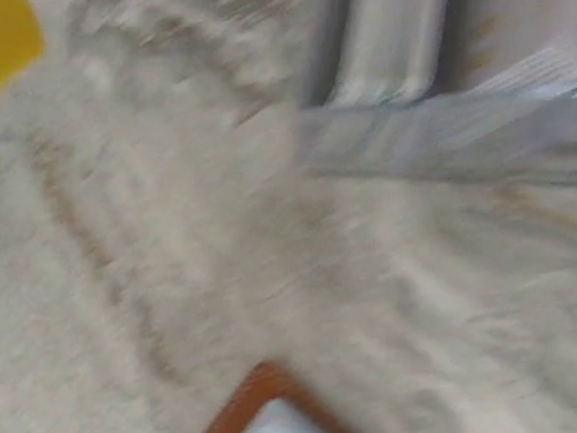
the depth at the surface at (413, 113)? Give it in cm. Just the number. 17
Does the surface at (400, 296) fall at a range of less than 8 cm from the camera? True or false? false
Distance of the surface at (267, 414) from the lens? Give it in cm. Just the number. 20
From the camera, how far is the surface at (386, 365)? Give it in cm. Just the number. 20
From the camera's point of view, is the surface at (353, 423) more than 10 cm away? True or false? true
